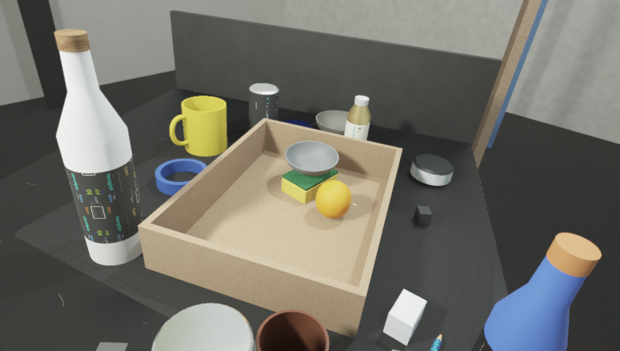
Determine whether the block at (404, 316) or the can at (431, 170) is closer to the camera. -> Of the can at (431, 170) and the block at (404, 316), the one nearer the lens is the block.
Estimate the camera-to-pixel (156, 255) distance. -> Relative to the camera, pixel (156, 255) sits at a depth of 504 millimeters.
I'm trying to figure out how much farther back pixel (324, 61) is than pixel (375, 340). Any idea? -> Measured from the camera, pixel (324, 61) sits behind pixel (375, 340) by 545 millimeters.
